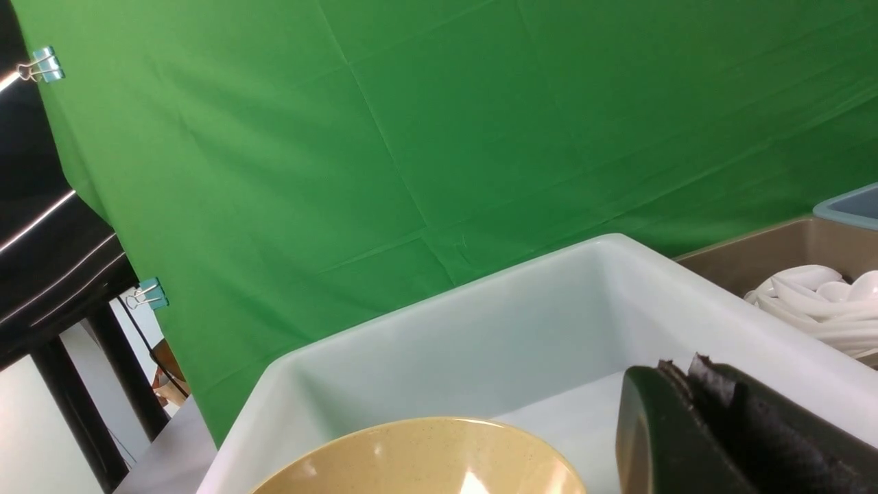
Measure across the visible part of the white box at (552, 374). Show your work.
Real span ~ 44.5 cm
Edge pixels: (229, 433), (796, 330)
Apparent span = sqrt((796 - 229)**2 + (433 - 330)**2) = 576 px
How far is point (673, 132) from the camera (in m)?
0.693
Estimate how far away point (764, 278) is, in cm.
71.1
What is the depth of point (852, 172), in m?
0.719
